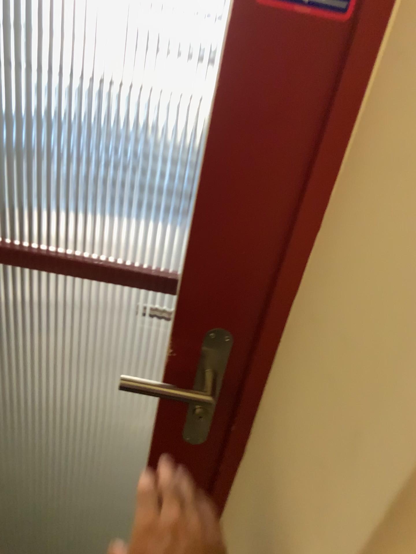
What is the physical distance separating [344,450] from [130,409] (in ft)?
5.32

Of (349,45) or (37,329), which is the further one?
(37,329)

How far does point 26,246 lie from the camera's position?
66 cm

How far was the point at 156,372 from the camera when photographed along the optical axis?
2.09 meters

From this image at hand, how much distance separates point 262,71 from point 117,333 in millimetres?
1908

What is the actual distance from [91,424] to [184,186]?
1030 millimetres

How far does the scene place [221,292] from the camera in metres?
0.59

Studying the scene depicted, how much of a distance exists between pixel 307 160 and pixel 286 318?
199 millimetres

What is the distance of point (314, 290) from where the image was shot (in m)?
0.49

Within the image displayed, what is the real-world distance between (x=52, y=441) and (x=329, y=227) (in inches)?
60.1

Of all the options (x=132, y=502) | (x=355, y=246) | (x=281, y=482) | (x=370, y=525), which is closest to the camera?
(x=370, y=525)

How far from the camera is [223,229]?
0.55 metres

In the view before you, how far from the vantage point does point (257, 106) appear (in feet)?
1.55

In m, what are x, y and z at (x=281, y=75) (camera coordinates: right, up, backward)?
(0.07, 0.20, -0.46)

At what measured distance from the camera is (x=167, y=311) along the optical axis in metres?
2.06

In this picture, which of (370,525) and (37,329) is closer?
(370,525)

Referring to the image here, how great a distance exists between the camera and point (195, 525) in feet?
2.68

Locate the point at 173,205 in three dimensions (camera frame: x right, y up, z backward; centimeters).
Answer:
(-10, 20, -131)

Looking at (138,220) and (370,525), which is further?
(138,220)

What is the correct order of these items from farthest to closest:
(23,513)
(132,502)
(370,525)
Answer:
(132,502), (23,513), (370,525)

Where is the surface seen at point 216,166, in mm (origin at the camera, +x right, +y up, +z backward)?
(9, 121, -510)

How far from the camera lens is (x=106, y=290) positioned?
2551 millimetres

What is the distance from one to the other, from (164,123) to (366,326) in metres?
1.06
